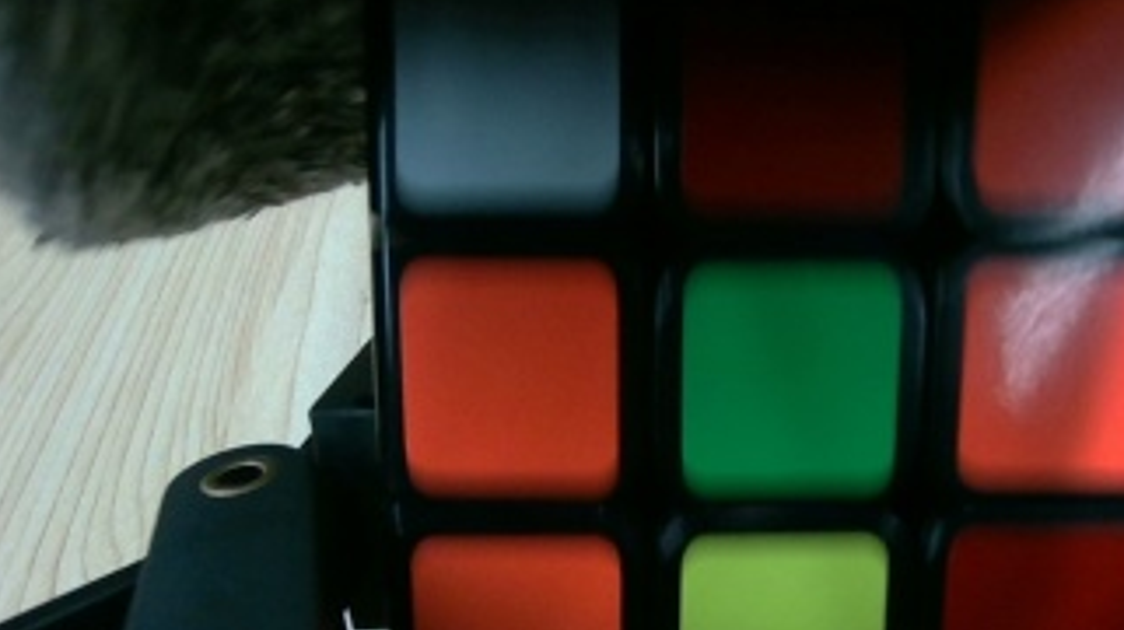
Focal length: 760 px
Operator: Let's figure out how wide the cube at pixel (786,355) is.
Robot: 1.8 cm
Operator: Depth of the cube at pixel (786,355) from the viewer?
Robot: That's 6.4 cm.
